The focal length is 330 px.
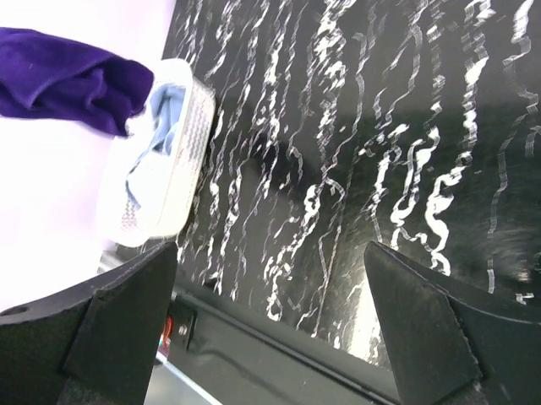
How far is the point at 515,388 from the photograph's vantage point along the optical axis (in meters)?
0.061

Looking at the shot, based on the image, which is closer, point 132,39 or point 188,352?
point 188,352

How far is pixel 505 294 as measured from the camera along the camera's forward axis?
1.055 feet

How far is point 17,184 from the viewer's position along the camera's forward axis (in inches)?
27.19

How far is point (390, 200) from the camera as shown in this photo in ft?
1.341

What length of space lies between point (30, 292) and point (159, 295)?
32.09 inches

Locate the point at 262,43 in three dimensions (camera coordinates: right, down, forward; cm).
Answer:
(-2.1, -30.1, 60.7)

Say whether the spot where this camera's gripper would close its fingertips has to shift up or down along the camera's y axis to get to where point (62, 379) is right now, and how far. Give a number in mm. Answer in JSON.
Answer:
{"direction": "down", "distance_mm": 18}

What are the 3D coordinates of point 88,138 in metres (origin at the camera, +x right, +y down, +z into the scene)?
(-0.441, -0.160, 0.779)

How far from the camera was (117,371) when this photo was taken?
0.307 ft

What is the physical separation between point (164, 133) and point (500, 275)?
0.611 m

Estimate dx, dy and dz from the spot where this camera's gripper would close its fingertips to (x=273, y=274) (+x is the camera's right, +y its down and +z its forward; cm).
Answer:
(0.1, 8.4, 35.1)

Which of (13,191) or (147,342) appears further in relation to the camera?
(13,191)

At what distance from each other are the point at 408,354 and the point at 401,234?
0.311 metres

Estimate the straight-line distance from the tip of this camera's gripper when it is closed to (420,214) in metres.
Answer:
0.292

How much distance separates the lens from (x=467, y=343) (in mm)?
72

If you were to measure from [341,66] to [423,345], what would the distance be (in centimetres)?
47.1

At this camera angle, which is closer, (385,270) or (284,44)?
(385,270)

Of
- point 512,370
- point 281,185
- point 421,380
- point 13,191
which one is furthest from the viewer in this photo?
point 13,191

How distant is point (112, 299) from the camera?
9.1cm

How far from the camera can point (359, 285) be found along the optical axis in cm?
41.5

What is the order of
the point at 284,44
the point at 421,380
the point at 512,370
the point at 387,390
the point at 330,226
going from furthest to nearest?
the point at 284,44
the point at 330,226
the point at 387,390
the point at 421,380
the point at 512,370

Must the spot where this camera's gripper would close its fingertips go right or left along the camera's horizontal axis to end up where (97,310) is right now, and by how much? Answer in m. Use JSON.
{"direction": "left", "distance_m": 0.043}

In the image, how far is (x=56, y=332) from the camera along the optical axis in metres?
0.068

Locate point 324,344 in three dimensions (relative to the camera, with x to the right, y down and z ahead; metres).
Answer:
(0.066, 0.181, 0.431)

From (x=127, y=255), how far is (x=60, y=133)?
312 mm

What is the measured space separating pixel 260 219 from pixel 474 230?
30.0 centimetres
